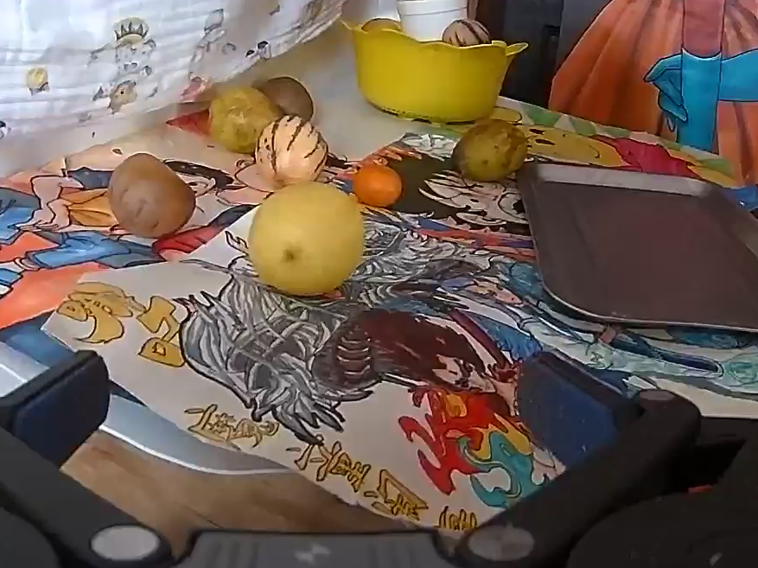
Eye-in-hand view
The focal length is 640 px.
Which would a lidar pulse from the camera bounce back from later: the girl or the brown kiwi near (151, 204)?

the girl

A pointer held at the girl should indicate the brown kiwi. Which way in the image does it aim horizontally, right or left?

left

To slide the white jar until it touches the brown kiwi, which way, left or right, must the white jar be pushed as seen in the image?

left

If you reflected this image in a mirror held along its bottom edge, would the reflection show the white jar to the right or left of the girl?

left

